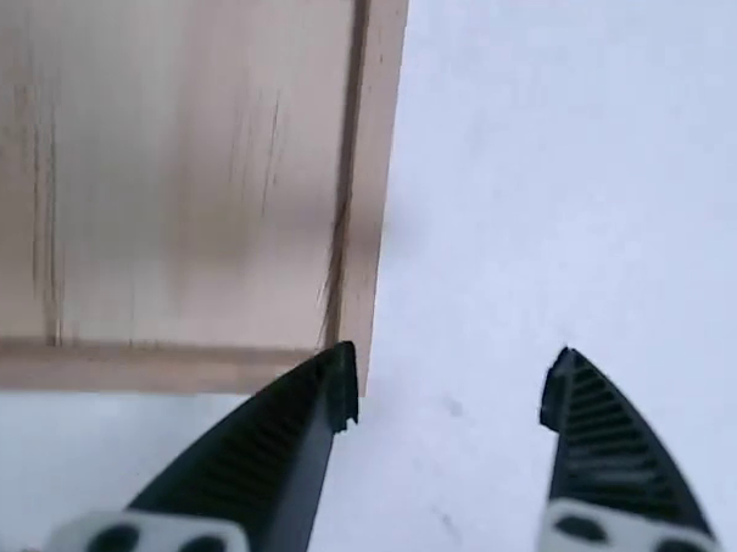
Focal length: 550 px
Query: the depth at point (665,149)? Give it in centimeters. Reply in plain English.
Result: The z-distance from the camera to point (665,149) is 17.0 cm.
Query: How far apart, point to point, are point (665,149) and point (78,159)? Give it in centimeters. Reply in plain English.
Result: The distance of point (665,149) from point (78,159) is about 17.1 cm.
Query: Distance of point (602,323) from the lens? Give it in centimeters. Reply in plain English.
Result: Point (602,323) is at a depth of 18.4 cm.
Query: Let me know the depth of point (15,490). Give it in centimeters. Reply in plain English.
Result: From the viewpoint of this photo, point (15,490) is 17.0 cm away.
